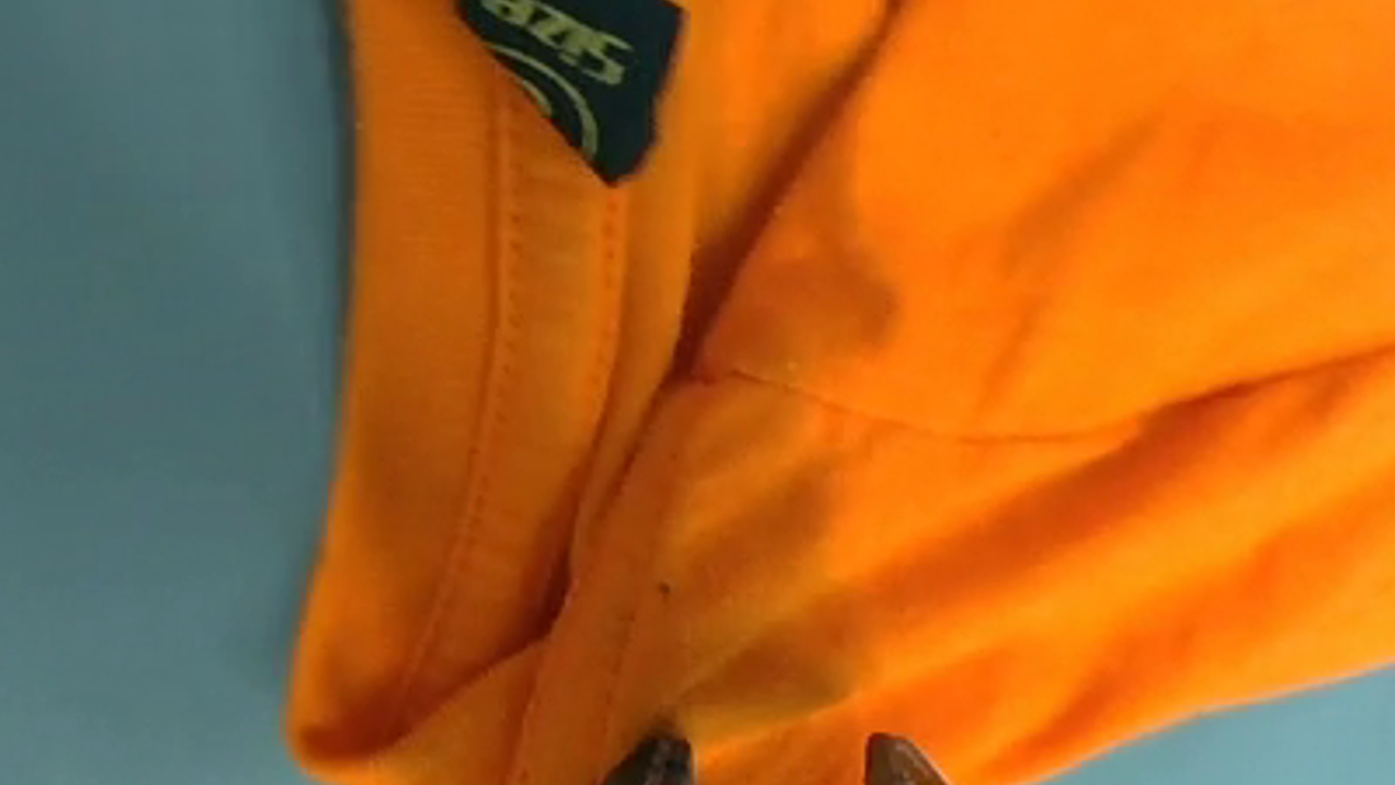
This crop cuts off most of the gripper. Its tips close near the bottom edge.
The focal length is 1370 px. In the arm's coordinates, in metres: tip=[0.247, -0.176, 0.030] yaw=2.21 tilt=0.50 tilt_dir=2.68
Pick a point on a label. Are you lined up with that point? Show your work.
Label: at (570, 43)
Going straight down, the gripper lands at: (753, 742)
Gap right in the picture ≈ -0.016 m
Gap up in the picture ≈ 0.079 m
Picture right, in the arm's axes = (cos(yaw), sin(yaw)) = (cos(2.21), sin(2.21)) = (-0.597, 0.803)
Picture up, in the arm's axes = (-sin(yaw), cos(yaw)) = (-0.803, -0.597)
Move = gap right × picture right + gap up × picture up = -0.016 × (-0.597, 0.803) + 0.079 × (-0.803, -0.597) = (-0.054, -0.060) m
Target = tip + move = (0.247, -0.176) + (-0.054, -0.060) = (0.193, -0.236) m
Distance to move = √((-0.054)² + (-0.060)²) = 0.081 m
Lined up (within 0.02 m)? 0.081 ≥ 0.02, so no
